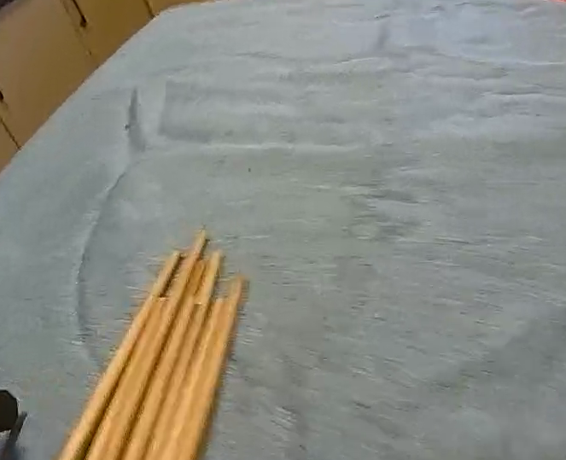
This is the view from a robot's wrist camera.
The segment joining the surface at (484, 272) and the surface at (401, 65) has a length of 8.4 inches.
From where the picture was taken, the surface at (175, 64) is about 18.3 inches away.
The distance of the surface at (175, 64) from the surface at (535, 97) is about 12.1 inches.
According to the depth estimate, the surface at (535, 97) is 12.8 inches from the camera.
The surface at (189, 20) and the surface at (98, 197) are 12.5 inches apart.
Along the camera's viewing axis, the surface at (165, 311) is 9.3 inches out.
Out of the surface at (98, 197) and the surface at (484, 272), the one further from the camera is the surface at (98, 197).
